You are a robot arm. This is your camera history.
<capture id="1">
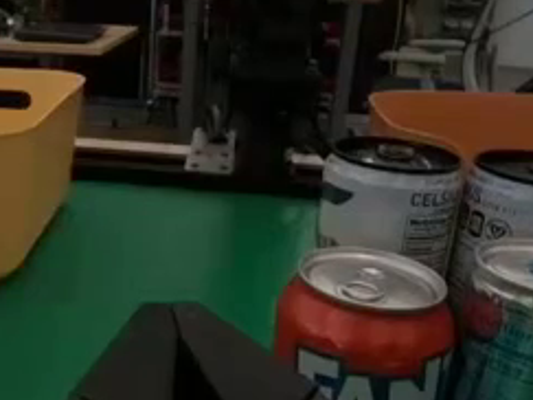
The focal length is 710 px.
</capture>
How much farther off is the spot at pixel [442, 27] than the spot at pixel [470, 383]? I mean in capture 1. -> 13.8 feet
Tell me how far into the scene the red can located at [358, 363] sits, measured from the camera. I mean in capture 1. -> 0.9 feet
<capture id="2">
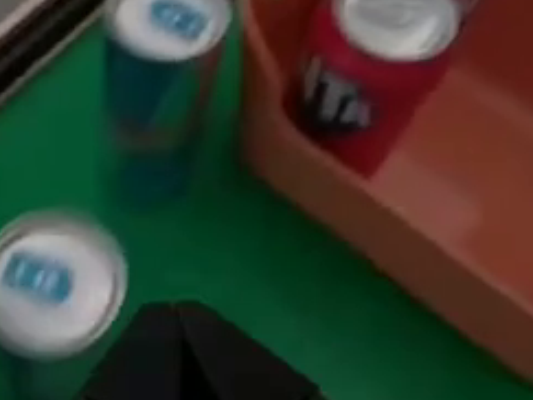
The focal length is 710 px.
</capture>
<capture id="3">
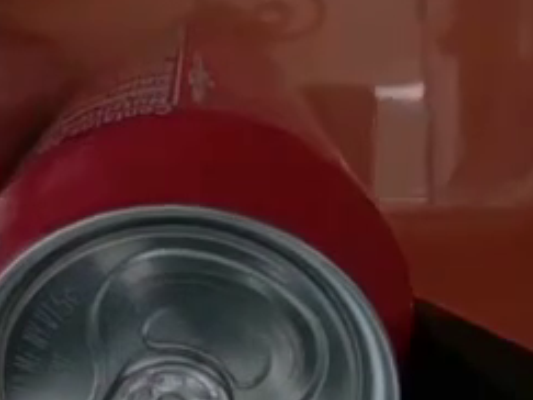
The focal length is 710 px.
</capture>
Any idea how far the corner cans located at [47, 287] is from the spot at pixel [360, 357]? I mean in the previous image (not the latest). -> 0.7 feet
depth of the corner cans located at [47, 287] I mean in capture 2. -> 0.8 feet
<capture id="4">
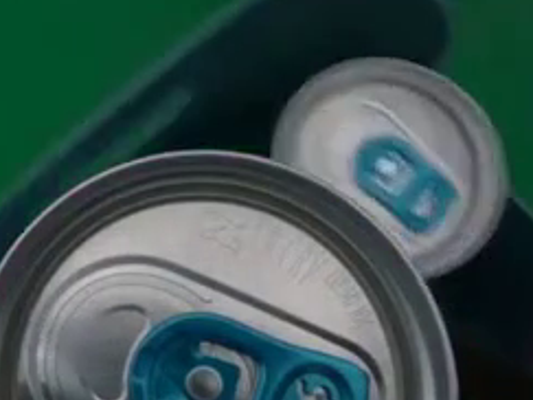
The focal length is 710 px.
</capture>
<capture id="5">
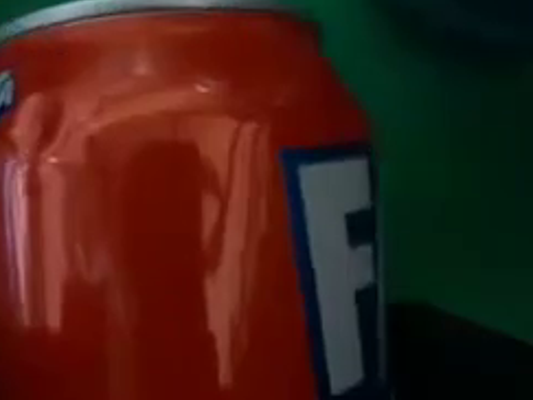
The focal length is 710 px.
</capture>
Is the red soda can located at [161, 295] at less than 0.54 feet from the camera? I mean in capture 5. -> Yep
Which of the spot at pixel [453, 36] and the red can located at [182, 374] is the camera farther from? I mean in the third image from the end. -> The spot at pixel [453, 36]
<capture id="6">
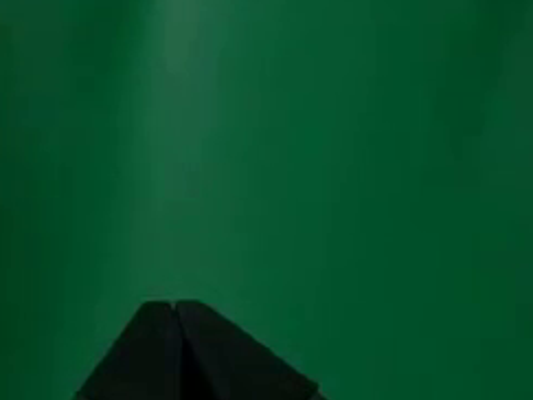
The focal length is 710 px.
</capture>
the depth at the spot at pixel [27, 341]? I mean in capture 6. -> 0.9 feet
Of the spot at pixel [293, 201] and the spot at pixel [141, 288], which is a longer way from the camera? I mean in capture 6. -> The spot at pixel [293, 201]
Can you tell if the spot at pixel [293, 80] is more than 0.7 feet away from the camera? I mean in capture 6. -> Yep
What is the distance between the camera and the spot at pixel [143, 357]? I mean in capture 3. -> 0.3 feet
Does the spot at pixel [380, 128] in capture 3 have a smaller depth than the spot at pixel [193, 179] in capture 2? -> Yep
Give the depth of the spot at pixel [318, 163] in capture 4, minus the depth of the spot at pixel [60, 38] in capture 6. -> -0.8 feet
